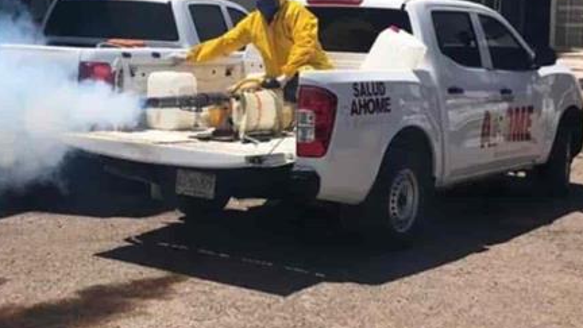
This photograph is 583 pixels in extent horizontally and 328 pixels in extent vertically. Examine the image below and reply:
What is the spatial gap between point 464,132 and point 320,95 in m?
1.99

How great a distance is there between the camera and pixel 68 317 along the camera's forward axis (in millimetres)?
5785

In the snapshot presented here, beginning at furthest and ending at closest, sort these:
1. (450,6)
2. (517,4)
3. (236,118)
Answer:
1. (517,4)
2. (450,6)
3. (236,118)

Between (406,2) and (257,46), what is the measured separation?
1.31m

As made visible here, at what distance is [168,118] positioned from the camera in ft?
24.2

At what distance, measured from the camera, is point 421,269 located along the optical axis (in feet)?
23.6

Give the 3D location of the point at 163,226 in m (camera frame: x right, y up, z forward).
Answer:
(-1.02, -0.50, 8.26)

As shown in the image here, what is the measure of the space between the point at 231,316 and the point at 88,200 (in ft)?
12.0

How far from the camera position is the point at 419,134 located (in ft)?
25.0

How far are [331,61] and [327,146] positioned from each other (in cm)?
166

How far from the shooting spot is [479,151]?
8.49m

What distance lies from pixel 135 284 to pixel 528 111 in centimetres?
426

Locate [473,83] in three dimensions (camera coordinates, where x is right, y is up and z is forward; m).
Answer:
(1.43, 0.65, 8.34)

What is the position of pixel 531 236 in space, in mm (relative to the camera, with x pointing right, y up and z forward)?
(1876, -565, 8415)

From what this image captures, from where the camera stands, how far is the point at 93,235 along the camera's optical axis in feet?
25.7

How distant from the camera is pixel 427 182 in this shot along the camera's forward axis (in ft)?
25.6

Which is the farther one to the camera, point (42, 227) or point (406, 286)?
point (42, 227)

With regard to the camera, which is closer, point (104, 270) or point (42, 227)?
point (104, 270)

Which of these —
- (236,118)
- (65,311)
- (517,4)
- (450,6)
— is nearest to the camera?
(65,311)

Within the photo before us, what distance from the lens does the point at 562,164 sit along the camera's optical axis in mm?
10059

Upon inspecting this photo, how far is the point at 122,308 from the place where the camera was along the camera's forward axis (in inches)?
236

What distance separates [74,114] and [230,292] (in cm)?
190

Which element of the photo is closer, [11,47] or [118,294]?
[118,294]
